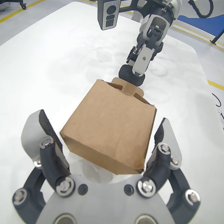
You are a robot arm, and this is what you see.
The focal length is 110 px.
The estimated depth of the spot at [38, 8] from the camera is 1662 millimetres.
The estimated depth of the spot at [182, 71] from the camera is 358 millimetres.
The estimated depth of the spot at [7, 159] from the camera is 131 millimetres.
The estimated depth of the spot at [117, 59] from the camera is 299 millimetres.
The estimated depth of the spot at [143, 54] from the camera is 195 millimetres.
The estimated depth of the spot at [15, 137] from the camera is 147 millimetres.
